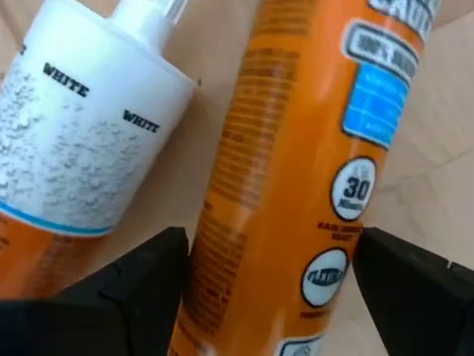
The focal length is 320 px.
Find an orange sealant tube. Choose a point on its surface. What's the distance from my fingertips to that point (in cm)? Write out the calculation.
Where the fingertips would meet: at (268, 235), depth ≈ 10.9 cm
Orange sealant tube: at (334, 49), depth ≈ 7.2 cm
Forward = object depth − fingertip depth = 7.2 − 10.9 = -3.7 cm
Right of the fingertips ≈ 1.1 cm
Down from the fingertips ≈ -4.8 cm
Distance = √(forward² + right² + down²) = √((-3.7)² + 1.1² + (-4.8)²) = 6.2 cm
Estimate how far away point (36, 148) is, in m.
0.08
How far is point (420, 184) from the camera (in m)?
0.12
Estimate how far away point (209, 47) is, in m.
0.12
